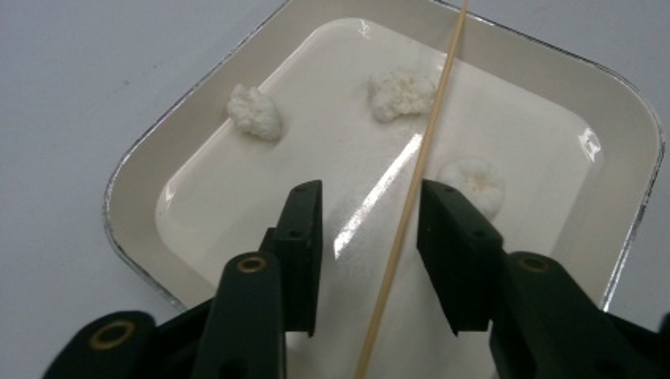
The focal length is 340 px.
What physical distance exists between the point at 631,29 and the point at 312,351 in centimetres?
19.7

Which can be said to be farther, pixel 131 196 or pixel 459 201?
pixel 131 196

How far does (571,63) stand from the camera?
12.9 centimetres

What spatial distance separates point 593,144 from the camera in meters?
0.131

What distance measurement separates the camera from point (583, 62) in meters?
0.126

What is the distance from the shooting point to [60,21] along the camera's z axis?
0.178 metres

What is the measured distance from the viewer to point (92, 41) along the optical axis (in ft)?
0.559

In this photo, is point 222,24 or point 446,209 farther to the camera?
point 222,24

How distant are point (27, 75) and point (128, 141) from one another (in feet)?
0.235

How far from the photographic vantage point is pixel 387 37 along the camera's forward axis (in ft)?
0.521

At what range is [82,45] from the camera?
170mm

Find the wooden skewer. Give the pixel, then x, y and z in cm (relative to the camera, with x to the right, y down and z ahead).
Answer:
[411, 196], at (2.8, 0.2, 12.6)

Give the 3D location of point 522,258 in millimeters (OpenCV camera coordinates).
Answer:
(36, 13, 66)

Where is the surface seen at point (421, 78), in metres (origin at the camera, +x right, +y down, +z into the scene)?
(0.034, -0.044, 0.134)

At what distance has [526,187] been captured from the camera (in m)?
0.126

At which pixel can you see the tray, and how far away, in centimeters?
(617,103), 12.5 centimeters

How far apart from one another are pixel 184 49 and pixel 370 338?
0.504ft

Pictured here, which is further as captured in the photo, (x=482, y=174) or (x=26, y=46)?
(x=26, y=46)
